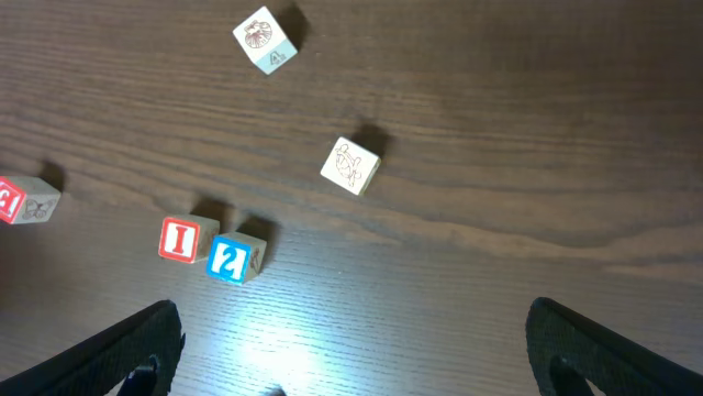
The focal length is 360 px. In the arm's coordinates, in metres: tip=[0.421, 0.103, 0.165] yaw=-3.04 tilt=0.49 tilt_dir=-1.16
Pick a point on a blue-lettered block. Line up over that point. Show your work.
Blue-lettered block: at (237, 249)
Going straight down, the gripper lands at: (386, 251)
Error right in the picture: about -0.103 m
Error up in the picture: about 0.002 m
Picture right, in the arm's axes = (cos(yaw), sin(yaw)) = (cos(-3.04), sin(-3.04)) = (-0.995, -0.101)
Picture up, in the arm's axes = (-sin(yaw), cos(yaw)) = (0.101, -0.995)
Move = error right * picture right + error up * picture up = -0.103 * (-0.995, -0.101) + 0.002 * (0.101, -0.995) = (0.103, 0.008) m
Target = tip + move = (0.421, 0.103) + (0.103, 0.008) = (0.524, 0.111) m
Length of the move = sqrt(0.103^2 + 0.008^2) = 0.103 m
Lined up before the move (within 0.02 m)? 0.103 >= 0.02, so no
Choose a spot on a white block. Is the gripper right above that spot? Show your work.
White block: at (353, 163)
Going straight down, the gripper lands at: (386, 251)
Error right in the picture: about -0.020 m
Error up in the picture: about 0.061 m
Picture right, in the arm's axes = (cos(yaw), sin(yaw)) = (cos(-3.04), sin(-3.04)) = (-0.995, -0.101)
Picture up, in the arm's axes = (-sin(yaw), cos(yaw)) = (0.101, -0.995)
Move = error right * picture right + error up * picture up = -0.020 * (-0.995, -0.101) + 0.061 * (0.101, -0.995) = (0.026, -0.059) m
Target = tip + move = (0.421, 0.103) + (0.026, -0.059) = (0.447, 0.044) m
Length of the move = sqrt(0.026^2 + (-0.059)^2) = 0.064 m
Lined up (within 0.02 m)? 0.064 >= 0.02, so no
